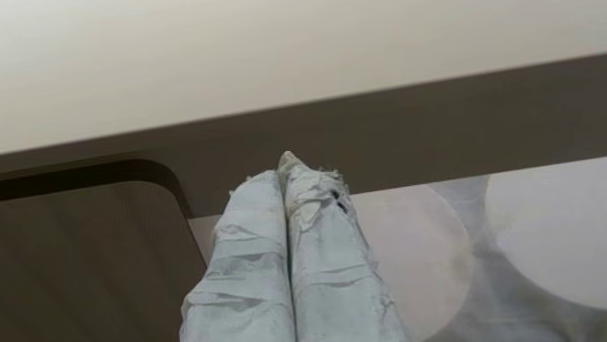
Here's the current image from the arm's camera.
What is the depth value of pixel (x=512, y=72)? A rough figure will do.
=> 34 centimeters
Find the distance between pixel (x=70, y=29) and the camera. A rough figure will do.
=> 39 centimeters
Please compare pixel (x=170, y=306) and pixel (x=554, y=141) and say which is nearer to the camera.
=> pixel (x=554, y=141)
